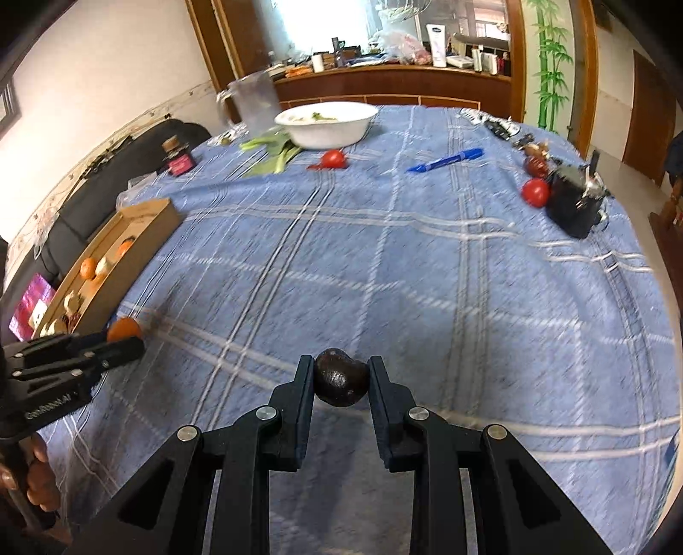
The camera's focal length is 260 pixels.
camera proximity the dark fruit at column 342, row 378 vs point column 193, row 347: the dark fruit at column 342, row 378
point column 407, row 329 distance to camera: 156mm
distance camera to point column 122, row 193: 653mm
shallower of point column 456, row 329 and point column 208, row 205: point column 456, row 329
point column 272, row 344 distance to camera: 167mm
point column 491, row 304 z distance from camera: 154mm
